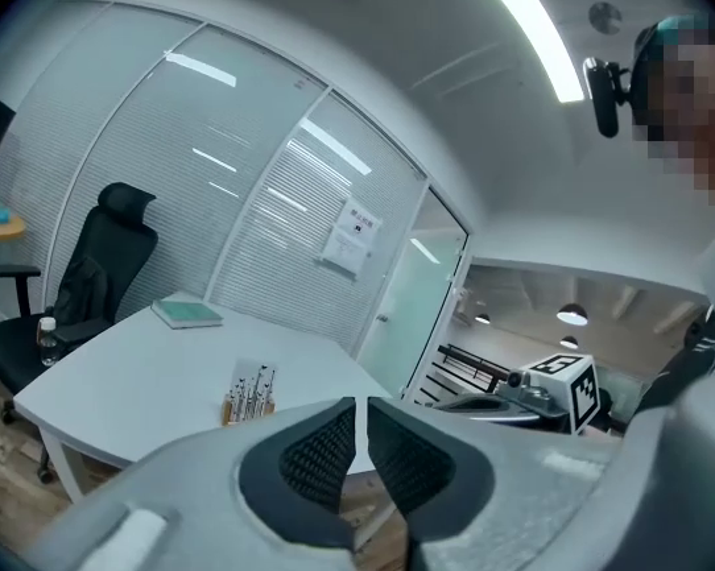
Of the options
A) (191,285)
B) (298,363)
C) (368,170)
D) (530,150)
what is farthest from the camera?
(530,150)

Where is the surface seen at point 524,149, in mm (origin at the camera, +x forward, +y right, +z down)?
(1815, 2093, -1805)

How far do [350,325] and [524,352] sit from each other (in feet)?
16.983

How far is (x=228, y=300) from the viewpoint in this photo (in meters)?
1.074

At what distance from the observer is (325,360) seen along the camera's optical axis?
940mm

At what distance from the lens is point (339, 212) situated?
4.489ft

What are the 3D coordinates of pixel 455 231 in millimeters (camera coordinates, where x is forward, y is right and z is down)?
(2183, 1158, -660)

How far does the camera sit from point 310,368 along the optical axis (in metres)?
0.778

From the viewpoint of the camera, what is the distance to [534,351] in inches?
149.65

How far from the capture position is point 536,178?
192.7cm

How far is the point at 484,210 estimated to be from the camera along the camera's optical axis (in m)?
2.316

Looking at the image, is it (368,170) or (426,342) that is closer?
(368,170)

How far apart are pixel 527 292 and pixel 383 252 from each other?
4667 millimetres

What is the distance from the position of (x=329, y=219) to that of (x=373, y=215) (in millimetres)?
367

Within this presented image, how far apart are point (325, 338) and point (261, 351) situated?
0.669 meters

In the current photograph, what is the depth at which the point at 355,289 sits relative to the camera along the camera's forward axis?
1.507 metres

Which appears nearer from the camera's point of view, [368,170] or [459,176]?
[368,170]

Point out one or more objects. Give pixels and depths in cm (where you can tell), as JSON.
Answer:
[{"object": "flat teal book", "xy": [189, 314], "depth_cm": 65.0}, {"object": "glass wall", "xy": [214, 177]}, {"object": "white printed sheet", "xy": [350, 240], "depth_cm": 142.6}, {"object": "small card stand", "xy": [249, 394], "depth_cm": 35.6}]
